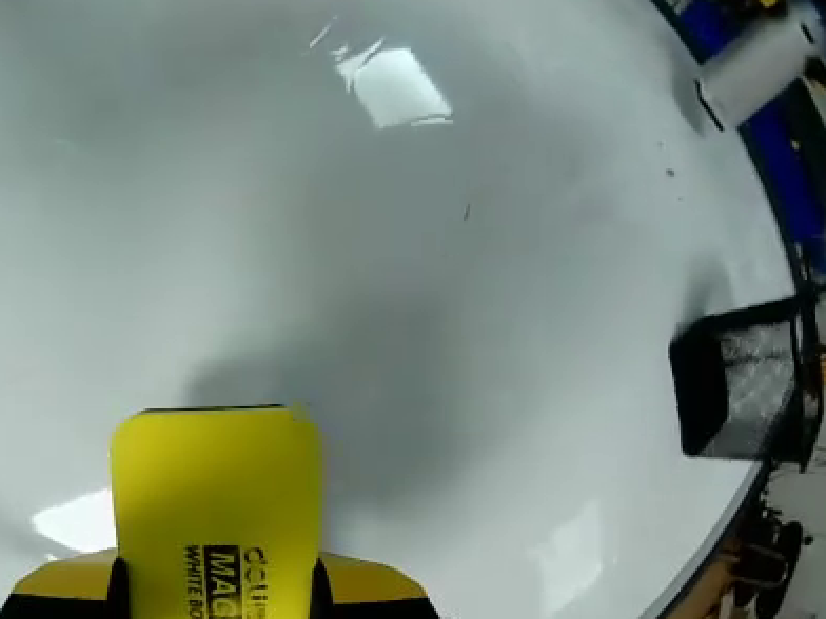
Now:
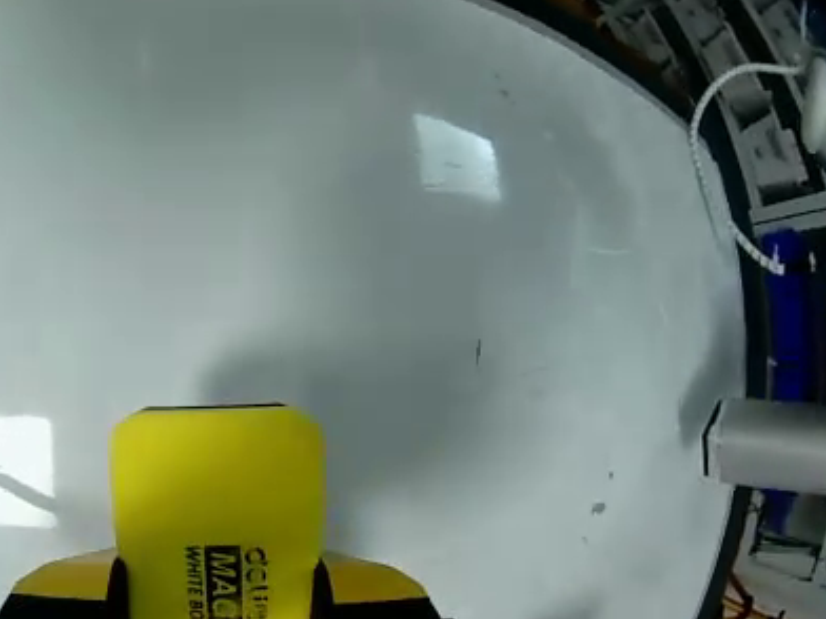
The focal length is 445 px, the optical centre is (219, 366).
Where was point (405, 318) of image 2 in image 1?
[468, 54]
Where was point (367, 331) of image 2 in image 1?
[452, 64]
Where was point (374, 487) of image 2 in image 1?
[524, 159]
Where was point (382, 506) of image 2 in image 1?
[538, 172]
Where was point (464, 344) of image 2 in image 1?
[512, 65]
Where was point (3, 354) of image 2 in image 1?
[202, 135]
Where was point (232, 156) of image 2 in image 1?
out of view
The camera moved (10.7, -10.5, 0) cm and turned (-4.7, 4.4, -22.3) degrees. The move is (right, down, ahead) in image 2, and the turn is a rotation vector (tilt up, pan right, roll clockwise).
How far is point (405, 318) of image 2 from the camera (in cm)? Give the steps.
Same point in image 1: (468, 54)
Lens distortion: too large to triangulate
Depth ≈ 17.3 cm
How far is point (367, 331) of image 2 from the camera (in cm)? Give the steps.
Same point in image 1: (452, 64)
Lens distortion: too large to triangulate
Depth ≈ 17.2 cm
